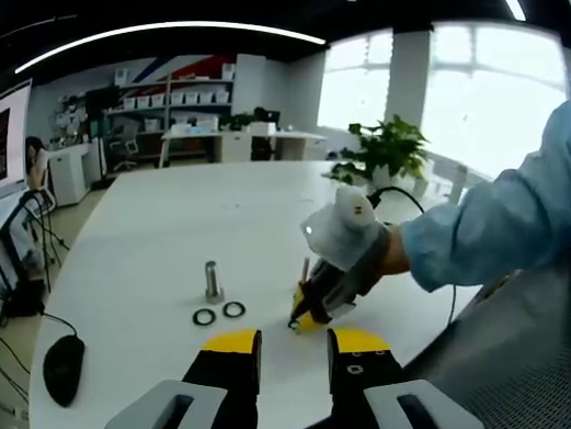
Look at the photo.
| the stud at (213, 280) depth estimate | 13 in |
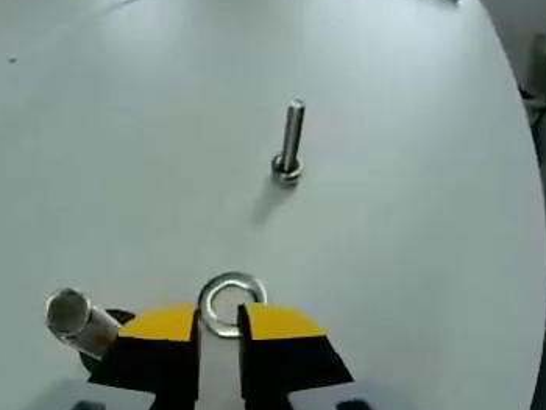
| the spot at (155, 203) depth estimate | 8 in |
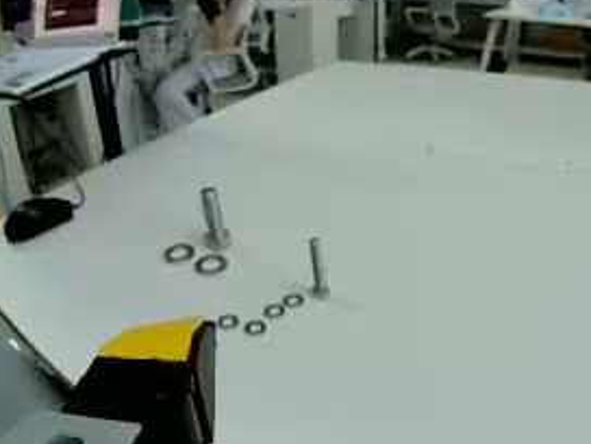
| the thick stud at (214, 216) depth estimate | 20 in |
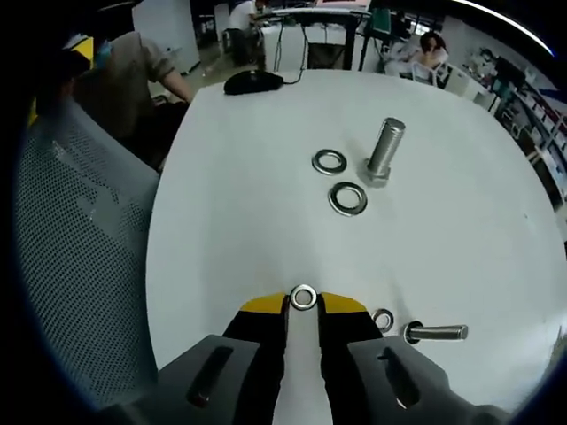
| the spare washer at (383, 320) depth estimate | 4 in |
